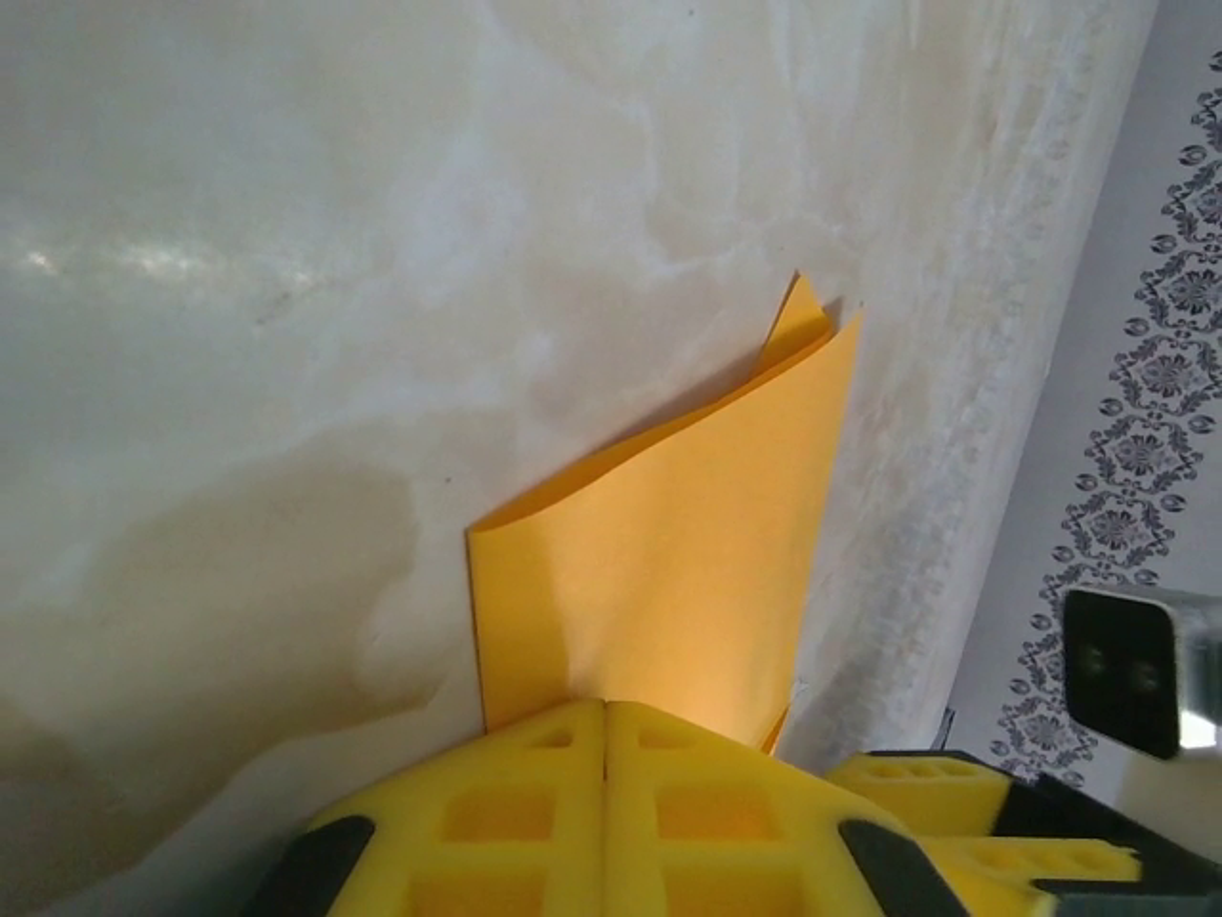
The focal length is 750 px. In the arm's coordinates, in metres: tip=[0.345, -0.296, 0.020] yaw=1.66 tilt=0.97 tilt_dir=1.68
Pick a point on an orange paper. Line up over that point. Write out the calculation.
Orange paper: at (646, 574)
Where the gripper would land: (569, 720)
Gap right in the image ≈ 0.015 m
Gap up in the image ≈ 0.015 m
Image right, in the arm's axes = (cos(yaw), sin(yaw)) = (cos(1.66), sin(1.66)) = (-0.089, 0.996)
Image up, in the arm's axes = (-sin(yaw), cos(yaw)) = (-0.996, -0.089)
Move = gap right * image right + gap up * image up = 0.015 * (-0.089, 0.996) + 0.015 * (-0.996, -0.089) = (-0.016, 0.014) m
Goal = tip + move = (0.345, -0.296) + (-0.016, 0.014) = (0.329, -0.282) m
Distance to move = sqrt((-0.016)^2 + 0.014^2) = 0.021 m
Lined up before moving (within 0.02 m)? 0.021 >= 0.02, so no
